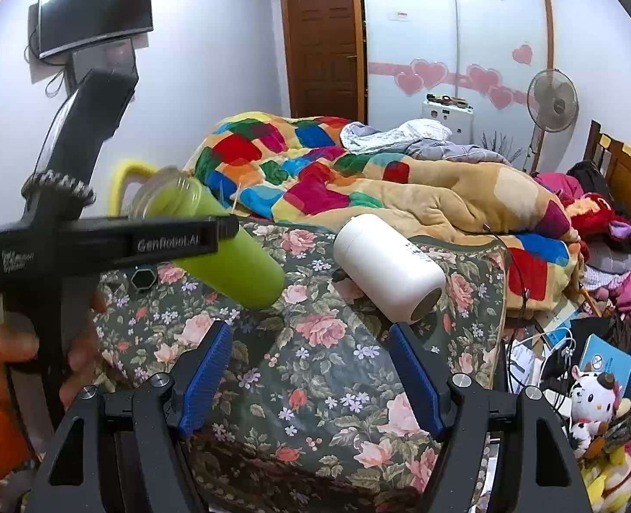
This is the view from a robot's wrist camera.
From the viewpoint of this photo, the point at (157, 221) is 10.3 cm away.
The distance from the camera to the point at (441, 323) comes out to 30.1 cm.
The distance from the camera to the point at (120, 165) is 111.5 cm.
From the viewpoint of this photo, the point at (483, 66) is 129.7 cm away.
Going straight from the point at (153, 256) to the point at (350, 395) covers 23.2 cm.
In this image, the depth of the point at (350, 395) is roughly 25.1 cm.
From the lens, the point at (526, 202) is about 49.8 cm away.
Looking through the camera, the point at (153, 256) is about 10.2 cm away.
